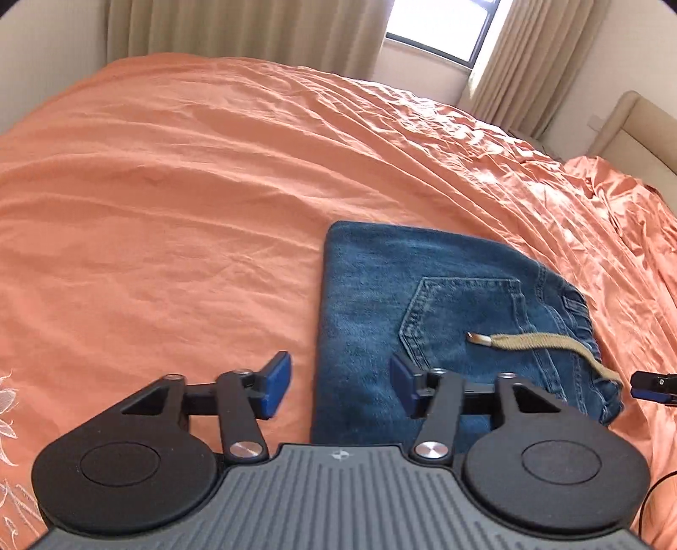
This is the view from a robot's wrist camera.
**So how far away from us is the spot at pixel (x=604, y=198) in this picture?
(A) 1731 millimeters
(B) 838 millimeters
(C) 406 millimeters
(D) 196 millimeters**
B

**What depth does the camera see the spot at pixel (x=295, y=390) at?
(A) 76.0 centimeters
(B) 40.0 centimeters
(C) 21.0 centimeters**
C

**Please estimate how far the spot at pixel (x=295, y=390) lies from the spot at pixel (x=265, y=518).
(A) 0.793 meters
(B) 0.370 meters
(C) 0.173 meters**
C

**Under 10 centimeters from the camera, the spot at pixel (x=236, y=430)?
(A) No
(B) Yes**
B

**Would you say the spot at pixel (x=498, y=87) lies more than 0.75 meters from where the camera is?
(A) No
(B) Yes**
B

